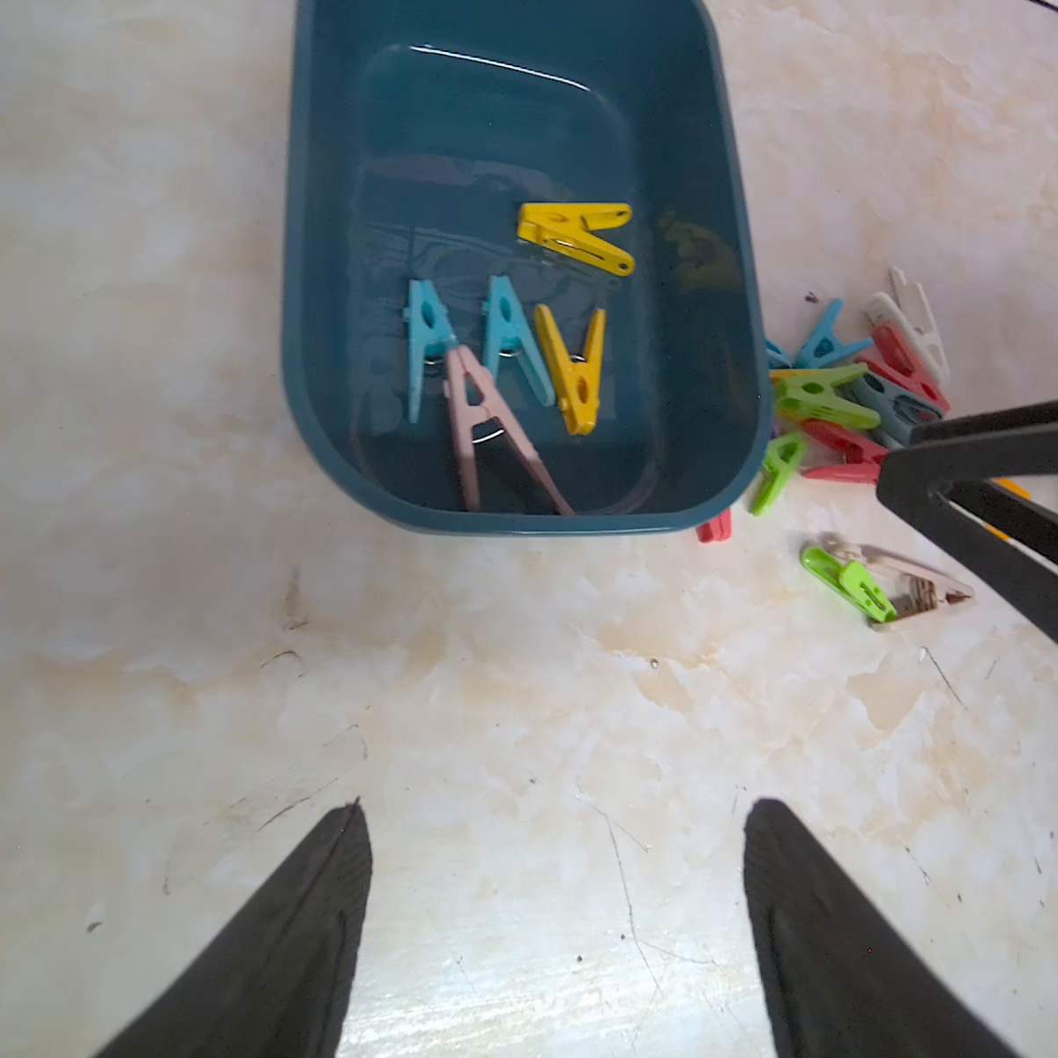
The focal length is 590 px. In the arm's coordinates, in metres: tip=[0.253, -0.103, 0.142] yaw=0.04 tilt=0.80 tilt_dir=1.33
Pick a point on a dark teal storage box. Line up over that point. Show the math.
Dark teal storage box: pixel (468, 108)
Spot straight below the gripper: (449, 767)
Gap right in the image ~ -0.003 m
Gap up in the image ~ 0.272 m
Image right, in the arm's axes = (cos(yaw), sin(yaw)) = (cos(0.04), sin(0.04)) = (0.999, 0.040)
Image up, in the arm's axes = (-sin(yaw), cos(yaw)) = (-0.040, 0.999)
Move = gap right * image right + gap up * image up = -0.003 * (0.999, 0.040) + 0.272 * (-0.040, 0.999) = (-0.014, 0.272) m
Goal = tip + move = (0.253, -0.103) + (-0.014, 0.272) = (0.239, 0.169) m
Length of the move = sqrt((-0.014)**2 + 0.272**2) = 0.272 m
Lined up already (within 0.02 m)? 0.272 >= 0.02, so no
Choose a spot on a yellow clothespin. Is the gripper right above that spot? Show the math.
Yellow clothespin: pixel (556, 226)
Spot straight below the gripper: (449, 767)
Gap right in the image ~ 0.036 m
Gap up in the image ~ 0.212 m
Image right, in the arm's axes = (cos(yaw), sin(yaw)) = (cos(0.04), sin(0.04)) = (0.999, 0.040)
Image up, in the arm's axes = (-sin(yaw), cos(yaw)) = (-0.040, 0.999)
Move = gap right * image right + gap up * image up = 0.036 * (0.999, 0.040) + 0.212 * (-0.040, 0.999) = (0.027, 0.213) m
Goal = tip + move = (0.253, -0.103) + (0.027, 0.213) = (0.280, 0.110) m
Length of the move = sqrt(0.027**2 + 0.213**2) = 0.215 m
Lined up (within 0.02 m)? 0.215 >= 0.02, so no
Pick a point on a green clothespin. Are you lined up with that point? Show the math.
Green clothespin: pixel (845, 575)
Spot straight below the gripper: (449, 767)
Gap right in the image ~ 0.164 m
Gap up in the image ~ 0.070 m
Image right, in the arm's axes = (cos(yaw), sin(yaw)) = (cos(0.04), sin(0.04)) = (0.999, 0.040)
Image up, in the arm's axes = (-sin(yaw), cos(yaw)) = (-0.040, 0.999)
Move = gap right * image right + gap up * image up = 0.164 * (0.999, 0.040) + 0.070 * (-0.040, 0.999) = (0.161, 0.076) m
Goal = tip + move = (0.253, -0.103) + (0.161, 0.076) = (0.414, -0.027) m
Length of the move = sqrt(0.161**2 + 0.076**2) = 0.178 m
Lined up (within 0.02 m)? 0.178 >= 0.02, so no
